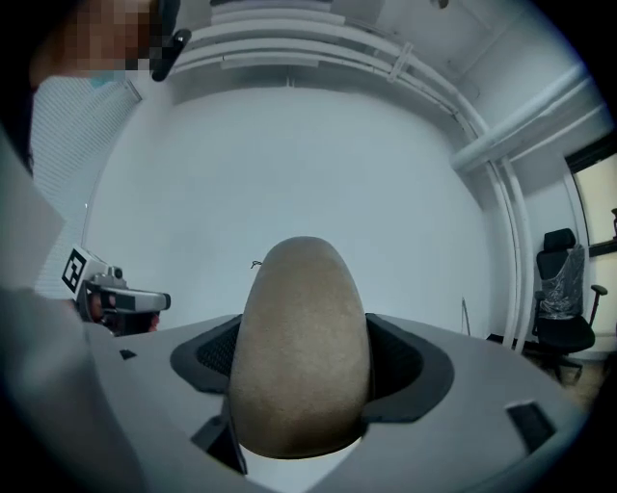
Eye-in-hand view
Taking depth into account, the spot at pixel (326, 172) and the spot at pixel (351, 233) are 37.3 centimeters apart.
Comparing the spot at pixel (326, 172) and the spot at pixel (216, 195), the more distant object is the spot at pixel (326, 172).
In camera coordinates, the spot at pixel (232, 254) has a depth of 63.6 centimeters.
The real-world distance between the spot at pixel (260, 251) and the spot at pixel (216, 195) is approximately 38.6 centimeters.
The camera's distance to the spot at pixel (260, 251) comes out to 65.7 centimeters.
